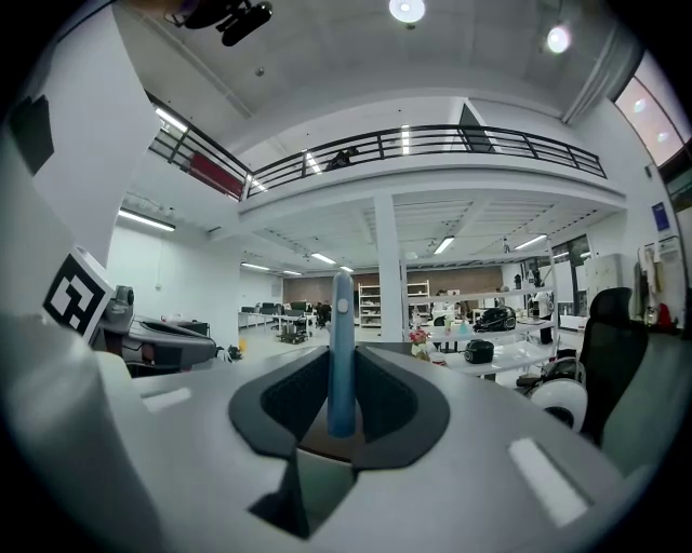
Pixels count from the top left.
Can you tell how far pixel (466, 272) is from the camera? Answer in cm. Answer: Roughly 504.0 centimetres.
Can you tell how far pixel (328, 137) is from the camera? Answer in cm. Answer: Roughly 414.0 centimetres.
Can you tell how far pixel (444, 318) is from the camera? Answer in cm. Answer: Roughly 214.6 centimetres.
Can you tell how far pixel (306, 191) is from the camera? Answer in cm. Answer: Roughly 198.9 centimetres.
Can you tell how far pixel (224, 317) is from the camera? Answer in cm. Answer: Roughly 319.7 centimetres.
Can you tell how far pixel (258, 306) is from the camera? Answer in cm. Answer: Roughly 539.1 centimetres.
